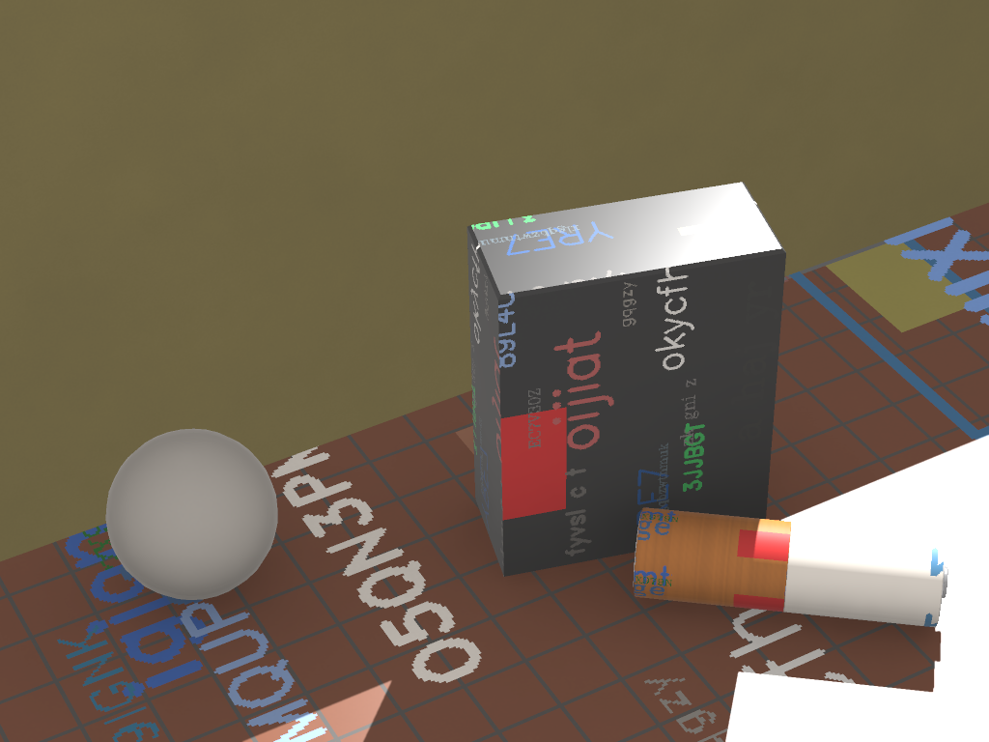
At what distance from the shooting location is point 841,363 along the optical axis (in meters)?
0.604

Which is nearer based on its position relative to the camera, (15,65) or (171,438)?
(171,438)

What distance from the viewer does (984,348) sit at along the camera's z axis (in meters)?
0.608

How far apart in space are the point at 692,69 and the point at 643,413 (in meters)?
0.321

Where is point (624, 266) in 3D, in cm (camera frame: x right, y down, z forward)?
(2.8, -2.3, 49.8)

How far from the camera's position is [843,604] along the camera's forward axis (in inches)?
20.45

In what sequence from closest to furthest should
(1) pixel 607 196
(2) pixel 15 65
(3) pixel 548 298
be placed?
(3) pixel 548 298 → (2) pixel 15 65 → (1) pixel 607 196

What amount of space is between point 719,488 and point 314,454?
4.18 inches

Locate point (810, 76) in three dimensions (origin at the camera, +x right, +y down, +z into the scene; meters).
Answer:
(0.118, -0.110, 0.849)

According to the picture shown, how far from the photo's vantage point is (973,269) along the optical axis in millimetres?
636

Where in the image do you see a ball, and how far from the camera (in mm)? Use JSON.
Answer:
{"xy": [191, 514], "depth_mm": 513}

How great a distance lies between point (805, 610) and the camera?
0.523 meters

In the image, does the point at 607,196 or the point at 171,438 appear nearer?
the point at 171,438

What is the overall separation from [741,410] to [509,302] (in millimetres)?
69

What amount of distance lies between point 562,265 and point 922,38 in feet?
1.347

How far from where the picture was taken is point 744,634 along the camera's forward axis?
1.730 ft

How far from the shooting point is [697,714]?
1.667 ft

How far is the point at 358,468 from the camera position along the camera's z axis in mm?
575
